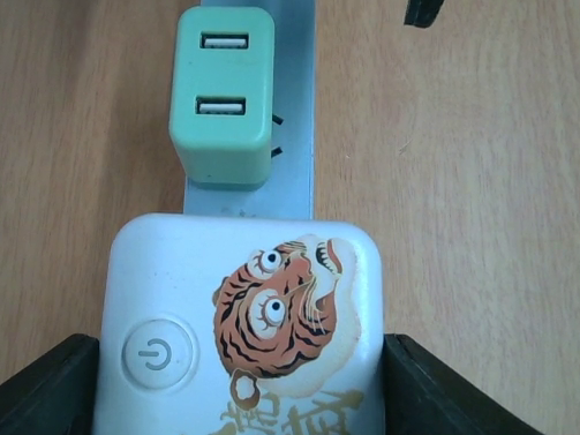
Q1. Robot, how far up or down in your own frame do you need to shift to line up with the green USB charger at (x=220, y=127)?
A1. up by 3.9 cm

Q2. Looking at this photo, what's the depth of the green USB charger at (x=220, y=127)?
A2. 11.1 cm

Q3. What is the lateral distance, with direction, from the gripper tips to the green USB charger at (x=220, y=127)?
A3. left by 0.5 cm

